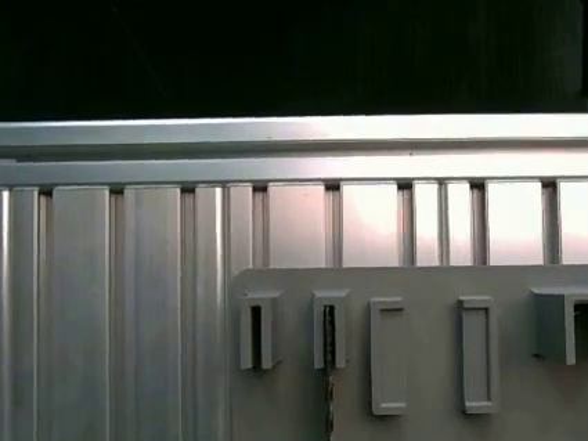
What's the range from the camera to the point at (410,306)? Measured from the camera, the point at (410,306) is 284 millimetres away.
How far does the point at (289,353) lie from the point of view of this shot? The scene depth at the point at (289,353) is 289 millimetres.
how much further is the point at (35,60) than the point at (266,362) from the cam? Behind the point at (266,362), at a greater camera distance, sits the point at (35,60), by 929 millimetres.
